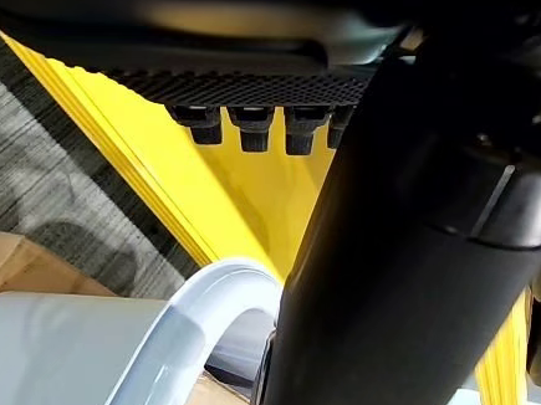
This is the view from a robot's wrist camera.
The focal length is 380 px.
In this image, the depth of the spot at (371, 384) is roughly 2.7 inches.
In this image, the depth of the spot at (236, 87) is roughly 3.1 inches.
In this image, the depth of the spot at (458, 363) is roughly 2.5 inches.
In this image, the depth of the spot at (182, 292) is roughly 7.3 inches.
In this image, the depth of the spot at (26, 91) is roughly 20.4 inches.
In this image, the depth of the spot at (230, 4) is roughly 1.9 inches.
